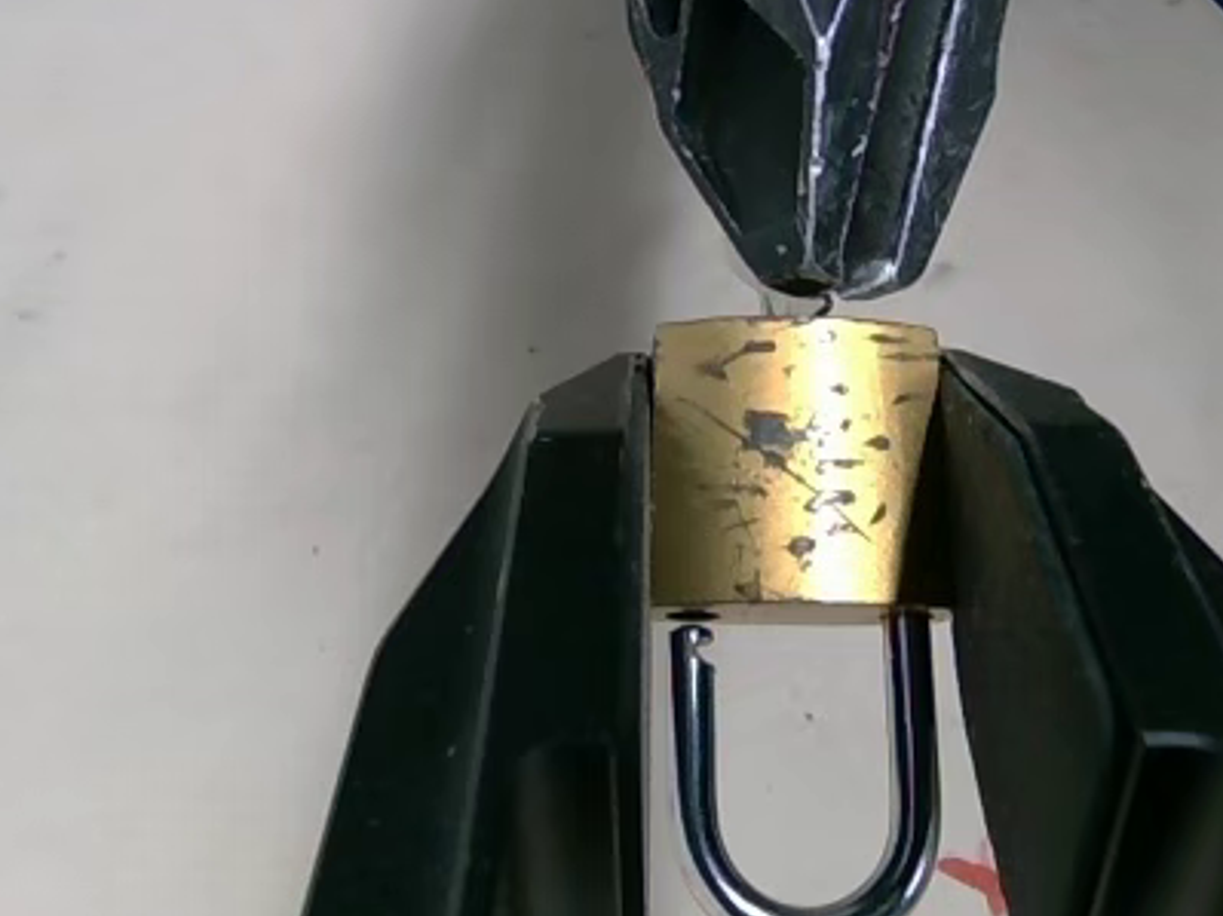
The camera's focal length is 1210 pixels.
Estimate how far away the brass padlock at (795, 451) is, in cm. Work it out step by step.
True span ~ 2.2 cm
Edges: (795, 320), (795, 605)
Span in pixels = 605 - 320 = 285 px
Depth = focal length * true span / span in pixels = 1210 * 2.2 / 285 = 9.3 cm
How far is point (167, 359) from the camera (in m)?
0.241
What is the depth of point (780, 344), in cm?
9.7
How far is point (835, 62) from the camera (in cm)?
8.9
